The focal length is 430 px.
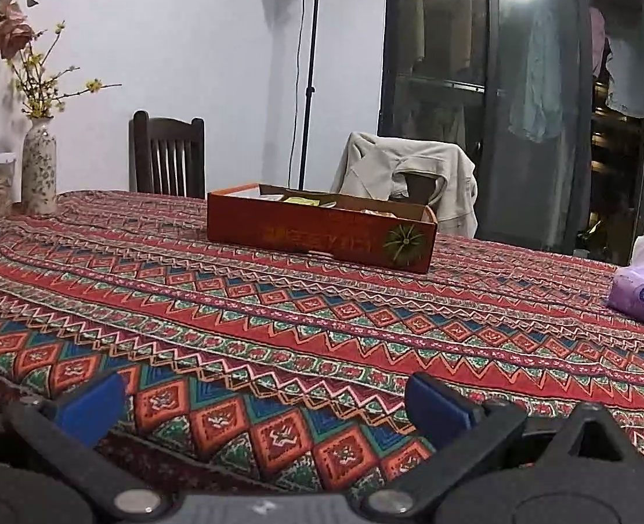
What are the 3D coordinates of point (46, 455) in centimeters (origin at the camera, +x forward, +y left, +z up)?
(5.8, 4.7, -3.4)

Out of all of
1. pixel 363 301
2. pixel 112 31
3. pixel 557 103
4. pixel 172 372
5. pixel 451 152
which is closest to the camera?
pixel 172 372

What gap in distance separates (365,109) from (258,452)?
2.142m

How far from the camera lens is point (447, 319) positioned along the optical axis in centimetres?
41.9

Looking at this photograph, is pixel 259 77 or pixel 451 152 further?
pixel 259 77

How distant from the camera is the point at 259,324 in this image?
0.354 m

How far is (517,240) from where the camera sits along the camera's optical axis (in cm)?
255.6

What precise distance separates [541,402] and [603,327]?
0.823ft

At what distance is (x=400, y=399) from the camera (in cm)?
26.6

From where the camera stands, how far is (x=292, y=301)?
16.44 inches

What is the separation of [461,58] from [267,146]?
119.9 centimetres

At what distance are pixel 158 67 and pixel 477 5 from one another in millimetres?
1822

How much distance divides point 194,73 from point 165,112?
0.788ft

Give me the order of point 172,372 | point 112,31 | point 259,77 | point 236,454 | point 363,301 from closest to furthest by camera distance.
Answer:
point 236,454, point 172,372, point 363,301, point 112,31, point 259,77

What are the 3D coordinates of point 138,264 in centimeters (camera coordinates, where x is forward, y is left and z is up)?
(46.9, 21.2, -0.2)

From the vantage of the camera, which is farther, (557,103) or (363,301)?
(557,103)

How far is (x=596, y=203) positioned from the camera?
3175 mm

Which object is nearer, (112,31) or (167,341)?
(167,341)

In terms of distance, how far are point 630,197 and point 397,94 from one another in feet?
8.321

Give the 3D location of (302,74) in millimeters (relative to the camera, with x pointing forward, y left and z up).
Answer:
(2103, 81, 974)

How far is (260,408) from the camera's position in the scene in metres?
0.238

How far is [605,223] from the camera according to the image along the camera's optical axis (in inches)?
127.23

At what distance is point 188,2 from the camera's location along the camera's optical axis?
125.8cm
